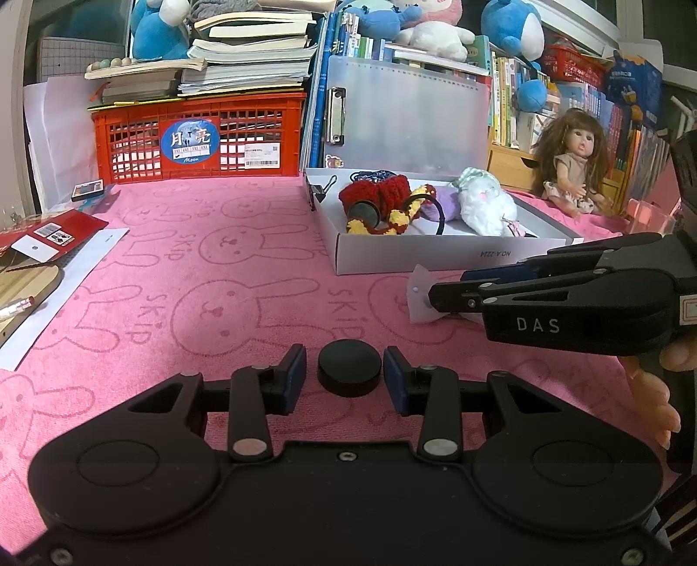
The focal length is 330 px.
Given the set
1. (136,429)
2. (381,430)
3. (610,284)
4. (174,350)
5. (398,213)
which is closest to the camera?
(136,429)

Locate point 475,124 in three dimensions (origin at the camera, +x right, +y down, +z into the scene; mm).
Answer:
(249, -291, 550)

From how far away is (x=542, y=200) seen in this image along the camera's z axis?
1.910 feet

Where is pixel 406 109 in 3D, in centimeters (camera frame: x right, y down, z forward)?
(10.6, -29.3, 51.9)

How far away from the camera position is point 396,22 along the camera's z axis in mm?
481

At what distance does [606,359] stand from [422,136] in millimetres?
484

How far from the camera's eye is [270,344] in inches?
7.25

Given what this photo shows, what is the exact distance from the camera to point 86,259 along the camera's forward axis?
9.37 inches

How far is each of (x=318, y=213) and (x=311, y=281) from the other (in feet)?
0.32

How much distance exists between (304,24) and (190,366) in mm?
503

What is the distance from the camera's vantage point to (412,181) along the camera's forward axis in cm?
46.4

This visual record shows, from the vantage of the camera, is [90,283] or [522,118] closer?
[90,283]

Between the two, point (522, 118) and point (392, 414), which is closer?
point (392, 414)

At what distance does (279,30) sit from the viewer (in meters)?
0.39

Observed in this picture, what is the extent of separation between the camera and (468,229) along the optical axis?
0.36m

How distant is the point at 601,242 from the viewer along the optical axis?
0.525ft

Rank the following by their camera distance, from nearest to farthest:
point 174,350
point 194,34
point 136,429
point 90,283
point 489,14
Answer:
1. point 136,429
2. point 174,350
3. point 90,283
4. point 194,34
5. point 489,14

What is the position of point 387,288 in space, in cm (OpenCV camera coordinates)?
(3.1, 1.1, 24.8)

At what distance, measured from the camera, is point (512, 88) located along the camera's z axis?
58.3 centimetres

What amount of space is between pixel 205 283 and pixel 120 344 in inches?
3.27

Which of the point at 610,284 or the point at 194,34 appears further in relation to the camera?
the point at 194,34

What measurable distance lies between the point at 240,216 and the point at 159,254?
112 mm

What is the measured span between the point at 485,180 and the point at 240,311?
12.19 inches
